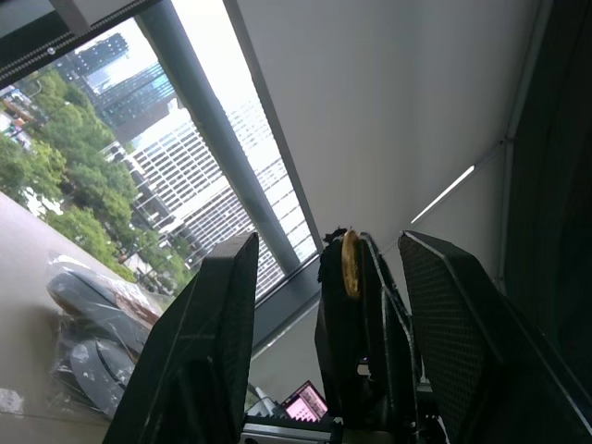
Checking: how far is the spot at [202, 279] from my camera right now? About 0.073 meters
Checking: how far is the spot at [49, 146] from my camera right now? About 1.031 meters
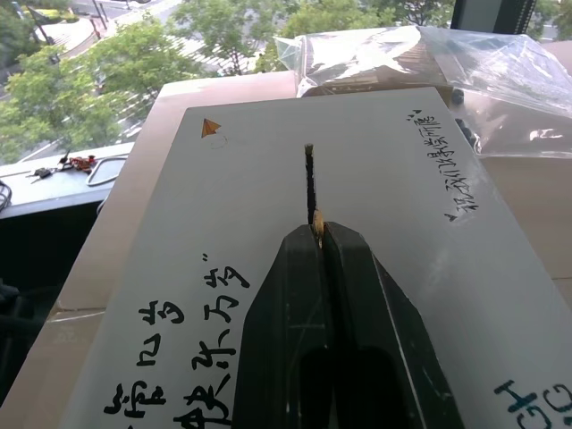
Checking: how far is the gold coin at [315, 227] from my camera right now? About 0.091 meters
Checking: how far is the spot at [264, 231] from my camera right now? About 0.113 meters
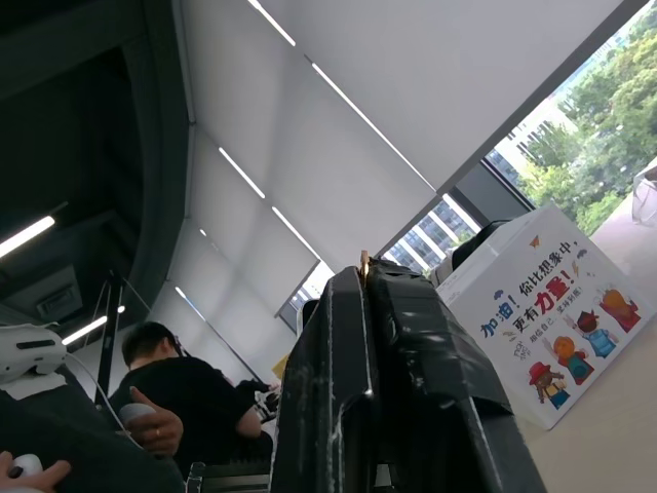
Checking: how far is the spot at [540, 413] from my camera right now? About 0.385 meters
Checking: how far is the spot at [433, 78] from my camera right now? About 1.329 meters
